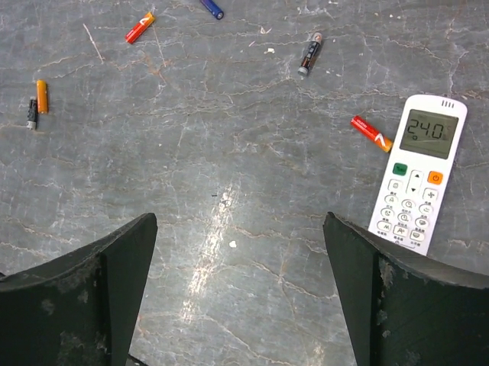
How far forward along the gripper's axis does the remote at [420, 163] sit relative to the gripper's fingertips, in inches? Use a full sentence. The axial distance from the jaws to the remote at [420, 163] is 3.3 in.
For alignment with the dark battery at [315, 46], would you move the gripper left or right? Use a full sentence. With the gripper as reference, the dark battery at [315, 46] sits to the right.
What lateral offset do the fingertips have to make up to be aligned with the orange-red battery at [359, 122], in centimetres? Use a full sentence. Measured left/right from the fingertips, the orange-red battery at [359, 122] sits 10.9 cm to the right.
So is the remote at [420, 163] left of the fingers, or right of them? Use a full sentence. From the hand's current position, the remote at [420, 163] is to the right.
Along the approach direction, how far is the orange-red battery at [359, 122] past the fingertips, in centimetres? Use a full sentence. Looking down the gripper's axis, the fingertips are behind the orange-red battery at [359, 122] by 13.2 cm.
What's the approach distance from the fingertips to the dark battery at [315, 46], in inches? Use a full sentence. Along the gripper's pointing direction, the dark battery at [315, 46] lies ahead of the fingertips by 8.2 in.
